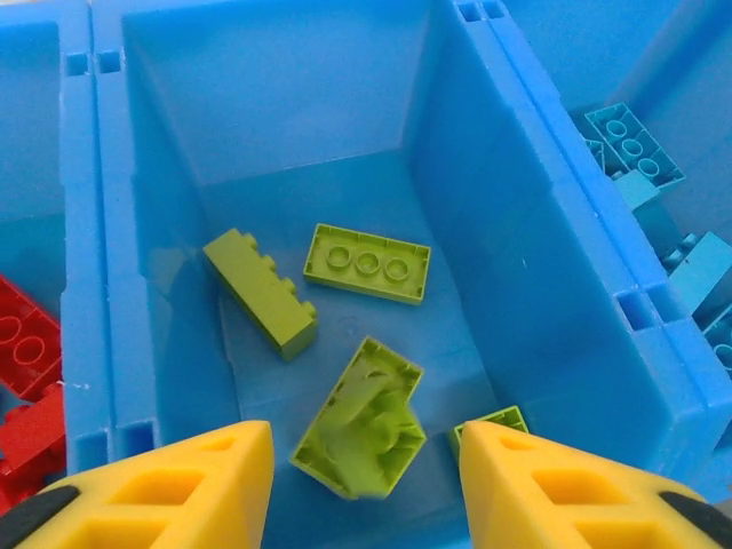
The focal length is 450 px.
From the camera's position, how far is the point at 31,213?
0.25 metres

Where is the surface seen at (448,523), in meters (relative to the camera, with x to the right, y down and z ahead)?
(0.039, 0.109, 0.196)

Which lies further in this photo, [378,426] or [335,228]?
[335,228]

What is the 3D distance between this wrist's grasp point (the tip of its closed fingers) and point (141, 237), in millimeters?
92

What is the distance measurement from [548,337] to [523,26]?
0.16 m

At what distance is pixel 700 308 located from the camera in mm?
239

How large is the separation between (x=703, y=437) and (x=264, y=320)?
0.17m

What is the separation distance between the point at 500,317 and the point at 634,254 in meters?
0.07

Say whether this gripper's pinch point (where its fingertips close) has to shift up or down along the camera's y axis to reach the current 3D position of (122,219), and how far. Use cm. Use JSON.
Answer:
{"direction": "up", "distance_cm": 5.2}

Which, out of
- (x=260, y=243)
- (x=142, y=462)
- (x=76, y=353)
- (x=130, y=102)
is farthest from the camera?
(x=260, y=243)

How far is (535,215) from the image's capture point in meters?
0.16

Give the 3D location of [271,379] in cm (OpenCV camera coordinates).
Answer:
(-4.4, 5.2, 22.5)

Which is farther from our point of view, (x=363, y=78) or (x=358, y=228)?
(x=358, y=228)

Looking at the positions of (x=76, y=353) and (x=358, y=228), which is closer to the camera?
(x=76, y=353)

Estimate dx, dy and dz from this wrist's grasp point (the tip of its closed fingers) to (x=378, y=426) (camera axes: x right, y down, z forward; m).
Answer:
(0.006, 0.030, 0.098)

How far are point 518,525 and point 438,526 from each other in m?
0.15

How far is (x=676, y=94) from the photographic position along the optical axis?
0.859 ft

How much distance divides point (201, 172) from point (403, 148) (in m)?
0.12

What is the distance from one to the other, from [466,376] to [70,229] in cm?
18.4

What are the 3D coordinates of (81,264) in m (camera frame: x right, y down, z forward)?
(-0.080, -0.003, 0.128)

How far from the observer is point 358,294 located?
24.6 cm

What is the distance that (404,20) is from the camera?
20.7cm

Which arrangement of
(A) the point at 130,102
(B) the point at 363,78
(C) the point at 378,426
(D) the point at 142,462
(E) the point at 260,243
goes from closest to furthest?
(D) the point at 142,462, (A) the point at 130,102, (C) the point at 378,426, (B) the point at 363,78, (E) the point at 260,243

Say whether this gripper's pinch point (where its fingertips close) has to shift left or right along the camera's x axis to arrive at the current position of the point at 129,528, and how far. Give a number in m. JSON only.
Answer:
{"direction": "left", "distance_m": 0.031}

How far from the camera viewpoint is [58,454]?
182mm

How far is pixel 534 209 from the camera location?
0.537ft

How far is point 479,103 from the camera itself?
0.18 meters
